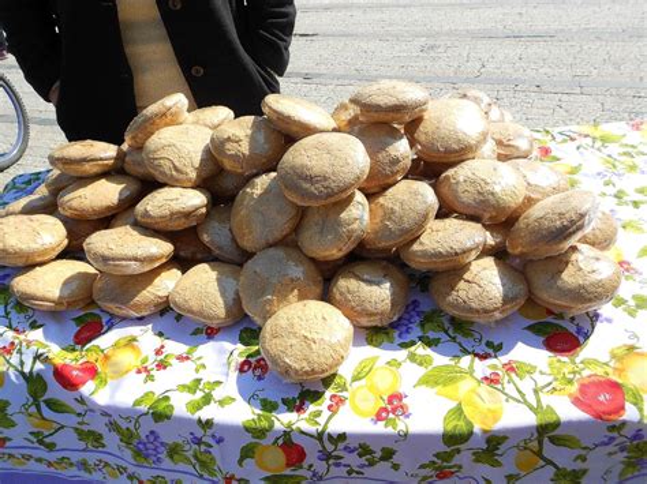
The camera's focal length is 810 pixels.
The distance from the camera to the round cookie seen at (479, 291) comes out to 111.3 cm.
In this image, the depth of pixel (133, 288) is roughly 119.8 cm.
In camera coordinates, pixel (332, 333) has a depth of 107.6 cm.
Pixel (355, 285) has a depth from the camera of 114.2 cm.
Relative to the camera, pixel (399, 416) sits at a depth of 105.4 cm.
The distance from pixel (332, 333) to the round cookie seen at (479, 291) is 21.5 cm.
